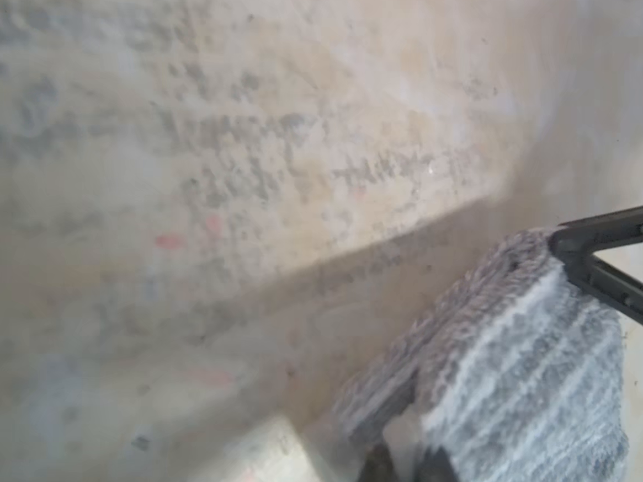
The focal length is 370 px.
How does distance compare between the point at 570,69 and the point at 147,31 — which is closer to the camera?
the point at 147,31

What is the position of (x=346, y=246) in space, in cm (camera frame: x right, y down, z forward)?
(0.9, 0.2, 12.0)

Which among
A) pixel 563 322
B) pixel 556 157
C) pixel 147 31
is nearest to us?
pixel 147 31

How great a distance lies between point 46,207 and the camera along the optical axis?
0.091 metres

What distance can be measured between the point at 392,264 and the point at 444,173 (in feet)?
0.130

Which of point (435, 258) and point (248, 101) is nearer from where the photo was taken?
point (248, 101)

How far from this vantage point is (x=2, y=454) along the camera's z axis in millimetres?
90

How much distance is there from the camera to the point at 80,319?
0.308 ft

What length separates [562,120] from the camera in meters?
0.167

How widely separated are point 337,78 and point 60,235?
8.0 centimetres

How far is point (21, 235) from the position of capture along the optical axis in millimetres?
89

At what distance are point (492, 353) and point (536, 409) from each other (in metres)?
0.031

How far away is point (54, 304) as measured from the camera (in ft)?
0.302

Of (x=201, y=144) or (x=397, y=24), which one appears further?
(x=397, y=24)

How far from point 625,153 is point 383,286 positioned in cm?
19.1

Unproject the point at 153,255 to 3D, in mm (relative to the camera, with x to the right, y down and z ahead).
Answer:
(-39, 3, 99)

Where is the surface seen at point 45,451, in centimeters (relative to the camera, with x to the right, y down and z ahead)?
(-5.8, 4.2, 9.2)

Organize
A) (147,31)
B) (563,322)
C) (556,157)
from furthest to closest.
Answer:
(556,157) > (563,322) > (147,31)

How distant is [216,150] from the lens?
103mm

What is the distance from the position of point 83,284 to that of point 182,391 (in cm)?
3.3

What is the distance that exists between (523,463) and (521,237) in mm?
74

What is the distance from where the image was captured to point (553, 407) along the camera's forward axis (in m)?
0.120

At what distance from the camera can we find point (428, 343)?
0.111 meters
